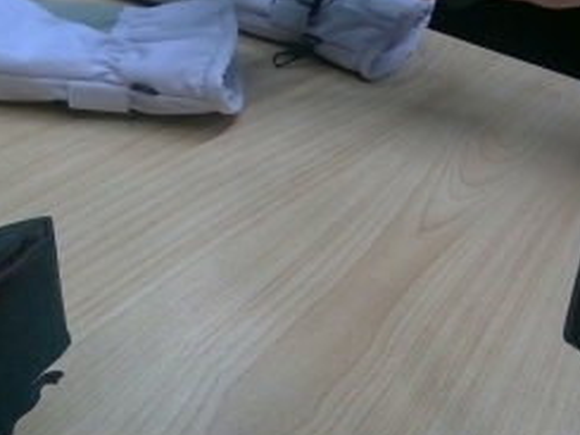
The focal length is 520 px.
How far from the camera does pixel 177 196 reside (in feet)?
0.678

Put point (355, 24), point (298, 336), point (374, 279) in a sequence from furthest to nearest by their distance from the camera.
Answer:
point (355, 24), point (374, 279), point (298, 336)

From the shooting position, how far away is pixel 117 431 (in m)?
0.127

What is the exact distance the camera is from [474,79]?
0.345 meters

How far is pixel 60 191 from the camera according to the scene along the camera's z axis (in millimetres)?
197

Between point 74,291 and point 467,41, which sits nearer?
point 74,291

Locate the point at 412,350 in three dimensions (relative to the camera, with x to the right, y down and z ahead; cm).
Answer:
(3.8, 4.1, 16.2)

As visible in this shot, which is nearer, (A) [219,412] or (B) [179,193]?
(A) [219,412]

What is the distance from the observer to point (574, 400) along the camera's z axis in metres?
0.156

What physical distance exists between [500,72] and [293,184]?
8.40 inches

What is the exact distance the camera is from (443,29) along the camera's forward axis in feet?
1.419

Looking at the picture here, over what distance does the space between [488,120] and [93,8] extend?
9.50 inches

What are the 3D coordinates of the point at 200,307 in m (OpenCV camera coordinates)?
(-0.028, 0.029, 0.163)

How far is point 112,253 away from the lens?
0.577 feet

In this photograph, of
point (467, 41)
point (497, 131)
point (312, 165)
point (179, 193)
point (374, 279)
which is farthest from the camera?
point (467, 41)

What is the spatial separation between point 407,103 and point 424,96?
1.8cm

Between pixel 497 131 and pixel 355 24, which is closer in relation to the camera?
pixel 497 131

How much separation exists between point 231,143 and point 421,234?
0.096 metres

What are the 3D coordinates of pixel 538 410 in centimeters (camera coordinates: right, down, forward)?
(7.2, 5.6, 15.2)

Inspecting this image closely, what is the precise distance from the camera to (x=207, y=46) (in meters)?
0.236

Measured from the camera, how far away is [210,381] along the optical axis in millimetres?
142

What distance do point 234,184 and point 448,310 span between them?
0.099 meters

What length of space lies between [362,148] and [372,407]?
0.144 metres
